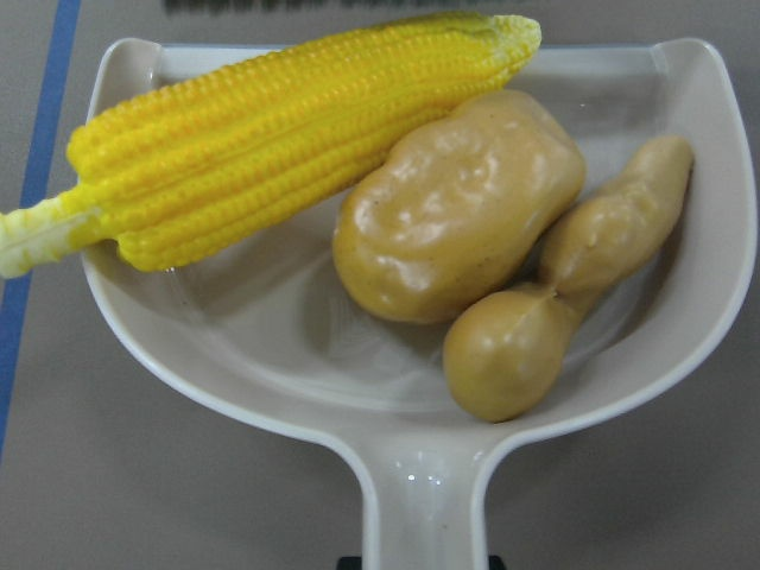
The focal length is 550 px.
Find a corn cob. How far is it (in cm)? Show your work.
Location: (207, 159)
Edge pixels: (239, 63), (292, 215)
Size in pixels = √((292 − 239)² + (215 − 63)²) = 161 px
True size ≈ 5.1 cm
Depth = focal length × true size / size in pixels = 550 × 5.1 / 161 = 17.4 cm
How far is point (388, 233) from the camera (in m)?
0.17
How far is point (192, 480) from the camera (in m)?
0.20
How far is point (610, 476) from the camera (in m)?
0.20
